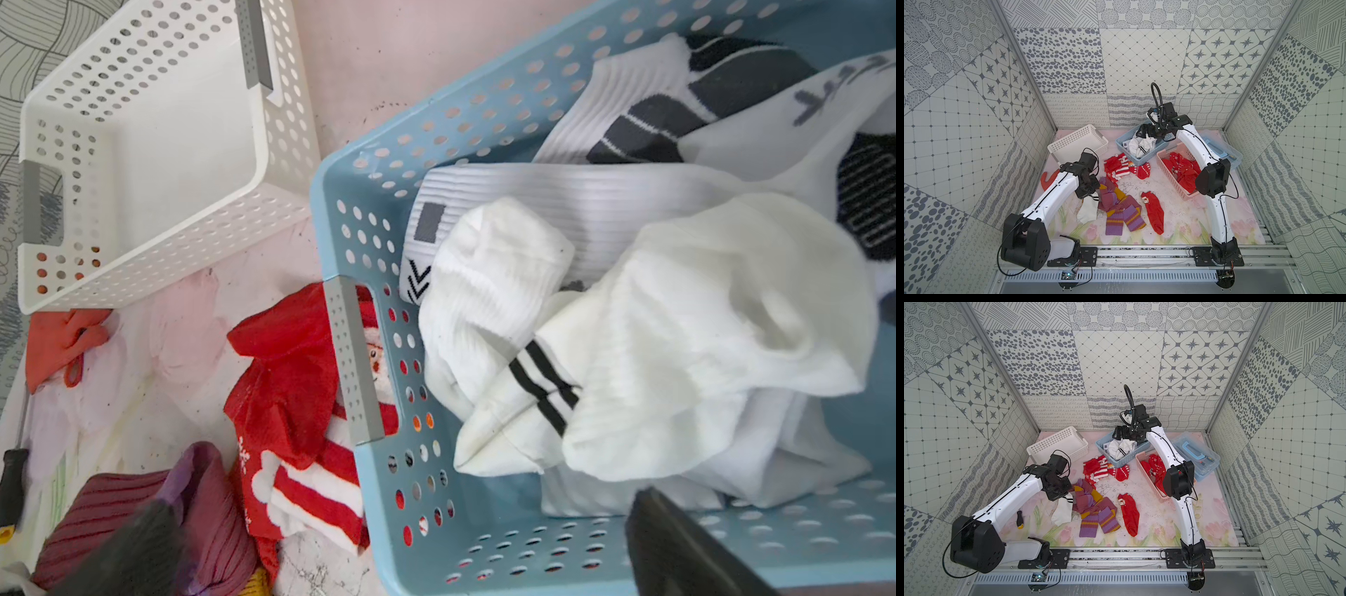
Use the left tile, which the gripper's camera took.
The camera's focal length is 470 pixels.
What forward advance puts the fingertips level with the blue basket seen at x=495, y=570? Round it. 6 cm.
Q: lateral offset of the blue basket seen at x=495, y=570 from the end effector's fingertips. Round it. Right 4 cm.
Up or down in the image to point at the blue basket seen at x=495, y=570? Down.
